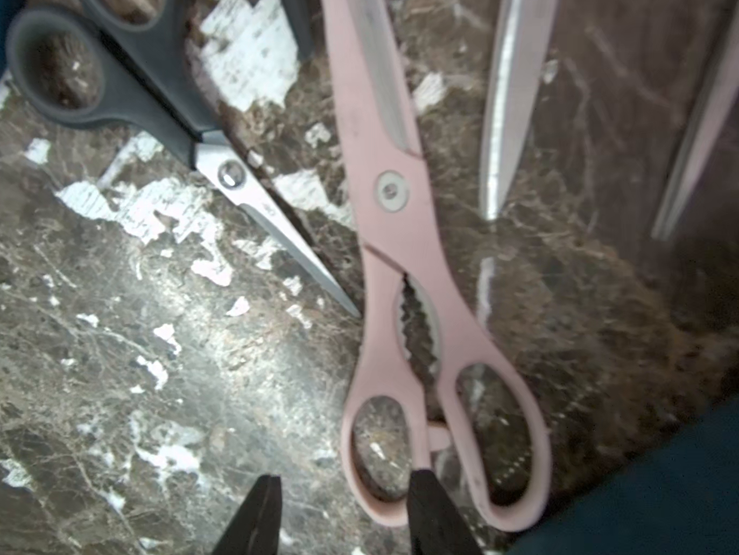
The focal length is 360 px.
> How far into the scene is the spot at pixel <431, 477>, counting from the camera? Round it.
9 cm
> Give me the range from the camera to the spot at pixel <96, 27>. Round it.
11 cm
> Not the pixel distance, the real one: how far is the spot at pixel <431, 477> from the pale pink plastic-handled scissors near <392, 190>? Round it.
8 cm
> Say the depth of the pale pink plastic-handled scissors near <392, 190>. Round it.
12 cm
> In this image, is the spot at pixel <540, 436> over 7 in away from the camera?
nope
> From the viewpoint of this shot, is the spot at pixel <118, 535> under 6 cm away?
nope
